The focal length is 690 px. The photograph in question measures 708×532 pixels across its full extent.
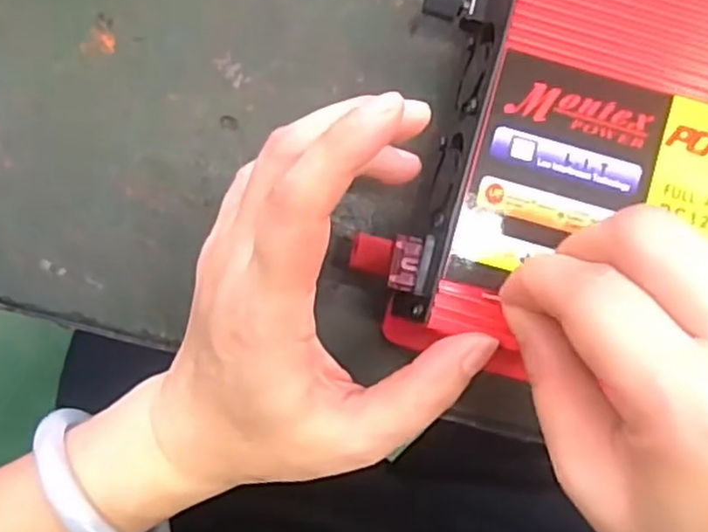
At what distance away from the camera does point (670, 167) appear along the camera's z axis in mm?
248

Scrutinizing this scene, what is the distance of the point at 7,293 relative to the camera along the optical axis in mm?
281

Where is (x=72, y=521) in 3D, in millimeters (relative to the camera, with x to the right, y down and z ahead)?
(-106, 94, 255)

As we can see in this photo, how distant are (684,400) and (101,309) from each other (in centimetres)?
21.7

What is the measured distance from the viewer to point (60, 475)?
0.260 m

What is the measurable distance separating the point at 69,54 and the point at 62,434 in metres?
0.159

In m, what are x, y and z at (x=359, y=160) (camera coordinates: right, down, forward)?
(0.000, -0.031, 0.197)

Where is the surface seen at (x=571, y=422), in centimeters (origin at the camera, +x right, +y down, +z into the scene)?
(6.1, 4.4, 21.6)

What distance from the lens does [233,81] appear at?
290 millimetres

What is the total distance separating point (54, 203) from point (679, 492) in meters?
0.241

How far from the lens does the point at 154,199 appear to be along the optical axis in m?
0.287

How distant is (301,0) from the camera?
29.3 cm

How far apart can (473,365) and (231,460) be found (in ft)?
0.303

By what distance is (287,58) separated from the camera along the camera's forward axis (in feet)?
0.965

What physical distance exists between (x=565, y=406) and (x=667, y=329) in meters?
0.044

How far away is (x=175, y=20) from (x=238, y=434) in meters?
0.172

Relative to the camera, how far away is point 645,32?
0.797 ft

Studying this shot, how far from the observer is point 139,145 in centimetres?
28.5
